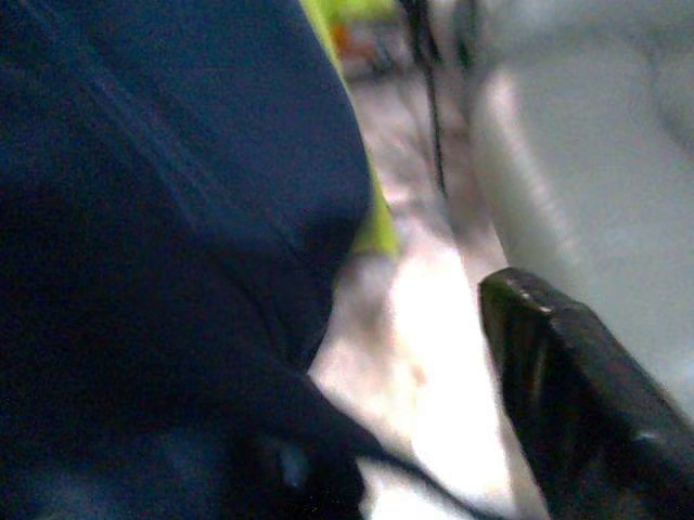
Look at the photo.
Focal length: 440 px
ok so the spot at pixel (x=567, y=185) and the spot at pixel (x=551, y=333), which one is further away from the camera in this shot spot at pixel (x=567, y=185)
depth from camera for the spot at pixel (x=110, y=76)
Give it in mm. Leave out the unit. 92
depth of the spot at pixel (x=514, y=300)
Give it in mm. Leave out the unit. 83
